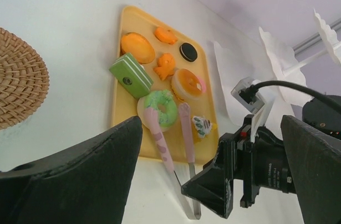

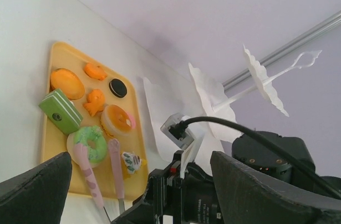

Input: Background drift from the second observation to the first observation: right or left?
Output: right
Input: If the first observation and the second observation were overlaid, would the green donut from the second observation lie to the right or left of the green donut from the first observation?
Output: left
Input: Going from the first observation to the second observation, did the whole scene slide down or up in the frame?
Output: down
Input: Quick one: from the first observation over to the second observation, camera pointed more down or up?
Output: up
